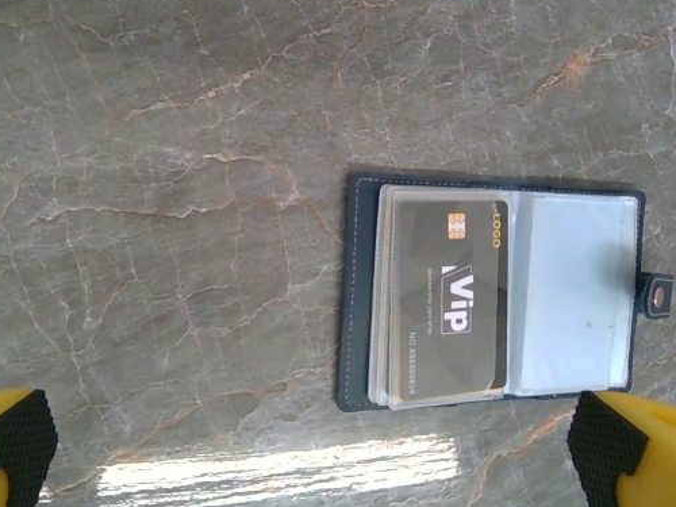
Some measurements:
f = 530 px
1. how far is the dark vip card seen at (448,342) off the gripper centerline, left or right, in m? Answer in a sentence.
The side-to-side move that centers the gripper on the dark vip card seen at (448,342) is 0.060 meters right.
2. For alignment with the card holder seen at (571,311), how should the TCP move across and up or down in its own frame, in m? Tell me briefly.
The gripper should go 0.124 meters right and 0.077 meters down.
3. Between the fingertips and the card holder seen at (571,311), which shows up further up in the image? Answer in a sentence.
The card holder seen at (571,311) is further up in the image.
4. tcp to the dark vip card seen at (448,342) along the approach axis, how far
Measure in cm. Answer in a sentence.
The forward offset of the dark vip card seen at (448,342) from the gripper's fingertips along the gripper's axis is 11.8 centimeters.
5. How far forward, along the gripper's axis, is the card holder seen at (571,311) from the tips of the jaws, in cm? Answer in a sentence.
The gripper's remaining advance to be level with the card holder seen at (571,311) is 14.0 centimeters.
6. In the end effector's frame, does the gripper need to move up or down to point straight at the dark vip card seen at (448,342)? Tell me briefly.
Go down.
